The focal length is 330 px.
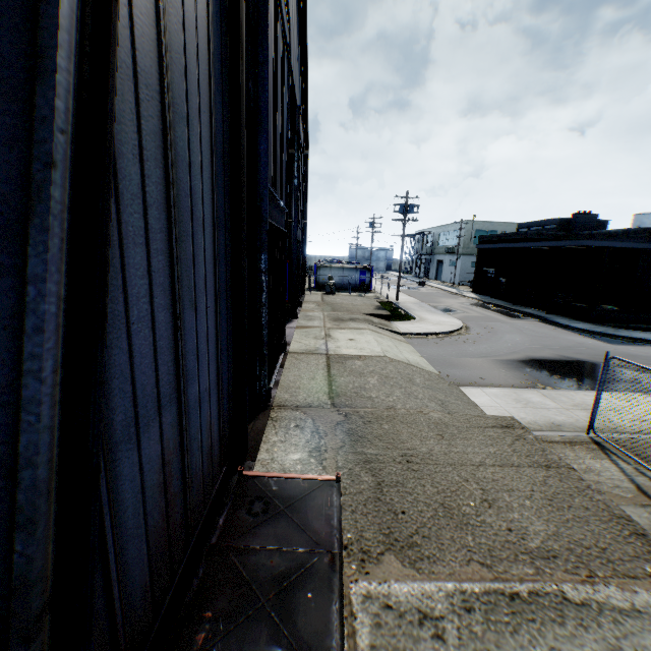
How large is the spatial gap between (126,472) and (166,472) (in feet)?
2.40

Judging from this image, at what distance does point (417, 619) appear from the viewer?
3.43m

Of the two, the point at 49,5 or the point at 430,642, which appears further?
the point at 430,642

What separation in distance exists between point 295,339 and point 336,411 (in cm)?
664

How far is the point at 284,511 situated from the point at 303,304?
20459 mm

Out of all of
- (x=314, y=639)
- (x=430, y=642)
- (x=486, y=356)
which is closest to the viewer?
(x=314, y=639)

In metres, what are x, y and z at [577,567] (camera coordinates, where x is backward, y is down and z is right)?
(-4.12, 3.06, 3.18)

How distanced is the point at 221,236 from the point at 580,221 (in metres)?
38.5

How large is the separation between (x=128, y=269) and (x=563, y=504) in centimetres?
676

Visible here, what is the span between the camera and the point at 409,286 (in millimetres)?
49344

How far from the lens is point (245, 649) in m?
2.14

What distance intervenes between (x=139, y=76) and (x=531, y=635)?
6156 mm

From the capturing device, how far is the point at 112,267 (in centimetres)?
214

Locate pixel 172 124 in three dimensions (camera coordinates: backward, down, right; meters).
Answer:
(-2.92, -1.80, -1.37)

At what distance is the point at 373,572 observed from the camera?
12.9ft

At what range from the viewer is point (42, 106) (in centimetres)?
118

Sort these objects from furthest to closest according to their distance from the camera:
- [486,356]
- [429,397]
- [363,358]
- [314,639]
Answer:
[486,356] → [363,358] → [429,397] → [314,639]

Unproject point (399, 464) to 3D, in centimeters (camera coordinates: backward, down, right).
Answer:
(-598, 255, 136)

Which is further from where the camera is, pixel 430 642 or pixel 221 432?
pixel 221 432

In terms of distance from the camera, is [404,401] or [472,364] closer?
[404,401]

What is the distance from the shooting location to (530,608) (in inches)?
142

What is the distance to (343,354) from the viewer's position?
12.3 meters

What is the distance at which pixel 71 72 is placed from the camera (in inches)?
49.3
